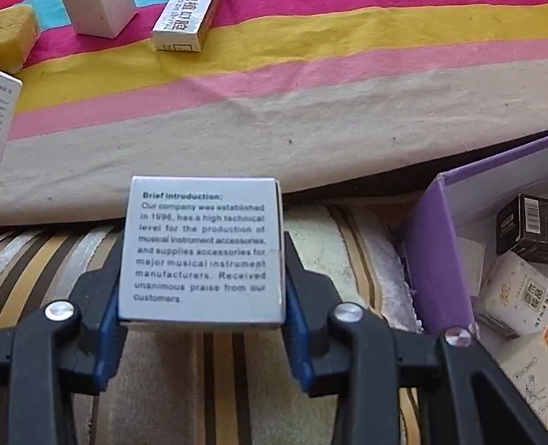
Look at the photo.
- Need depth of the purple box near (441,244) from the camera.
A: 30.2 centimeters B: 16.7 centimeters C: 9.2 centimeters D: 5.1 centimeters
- B
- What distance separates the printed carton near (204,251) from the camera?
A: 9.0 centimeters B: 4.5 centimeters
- A
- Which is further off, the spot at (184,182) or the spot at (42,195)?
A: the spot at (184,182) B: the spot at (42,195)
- B
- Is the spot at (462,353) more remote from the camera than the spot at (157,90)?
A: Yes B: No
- B
